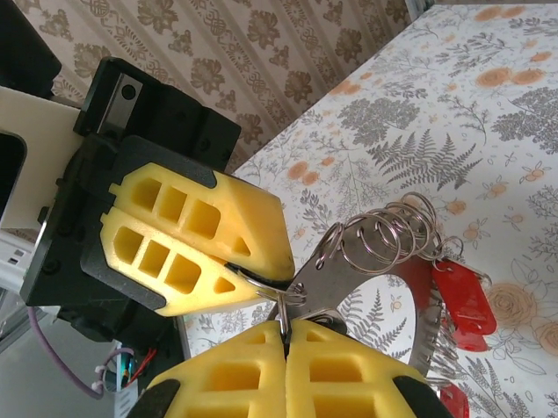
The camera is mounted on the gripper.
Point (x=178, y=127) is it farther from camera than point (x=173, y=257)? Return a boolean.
True
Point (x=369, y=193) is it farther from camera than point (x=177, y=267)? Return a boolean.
True
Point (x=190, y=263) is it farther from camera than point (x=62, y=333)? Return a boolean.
False
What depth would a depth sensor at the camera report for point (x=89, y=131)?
Maybe 14.0 cm.
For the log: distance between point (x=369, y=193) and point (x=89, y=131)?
About 36.7 cm apart.
